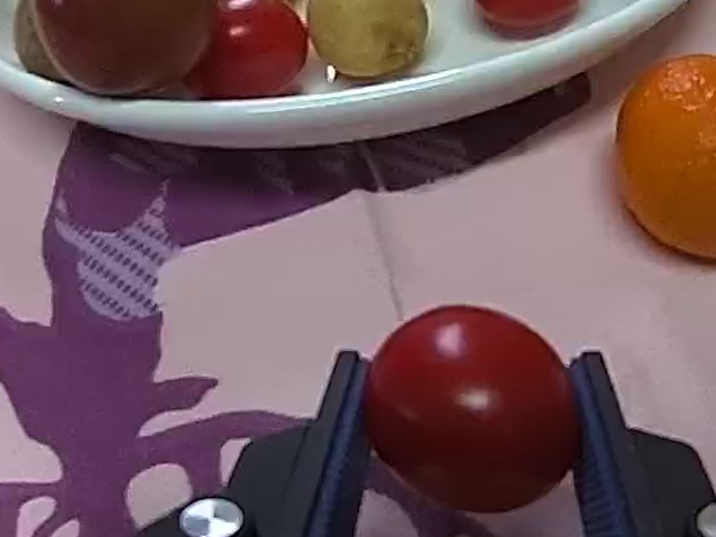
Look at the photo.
On which side should I place a label so it sits over the red tomato located at [468, 396], left or right? -> right
If this photo were rotated a quarter turn clockwise, which part would the red tomato located at [468, 396] end up in, bottom or top? -> bottom
